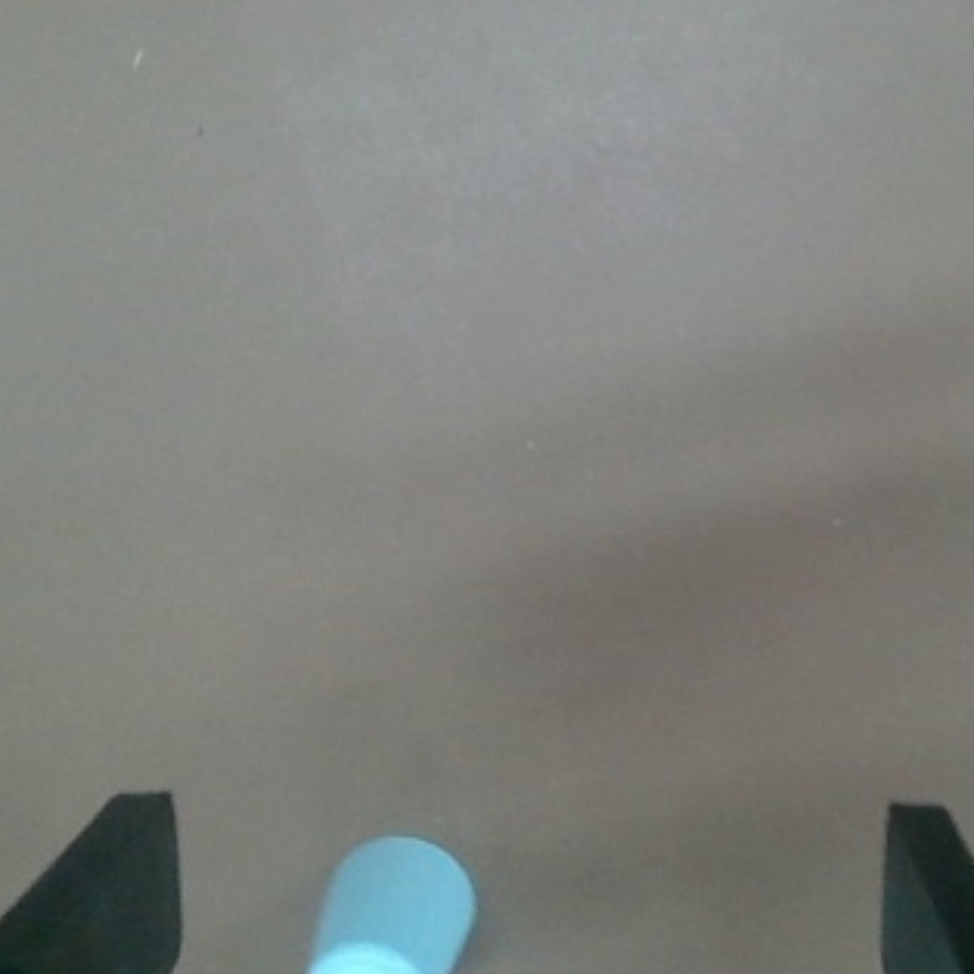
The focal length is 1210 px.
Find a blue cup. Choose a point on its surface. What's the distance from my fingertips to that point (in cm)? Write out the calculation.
Where the fingertips would meet: at (543, 826), depth ≈ 16.4 cm
Blue cup: at (389, 947), depth ≈ 53.7 cm
Ahead = object depth - fingertip depth = 53.7 - 16.4 = 37.3 cm
Right of the fingertips ≈ -9.4 cm
Down from the fingertips ≈ 19.1 cm
Straight-line distance = sqrt(ahead^2 + right^2 + down^2) = sqrt(37.3^2 + (-9.4)^2 + 19.1^2) = 42.9 cm
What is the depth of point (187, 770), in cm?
61.4
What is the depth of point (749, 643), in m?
0.598
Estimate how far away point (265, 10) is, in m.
0.559
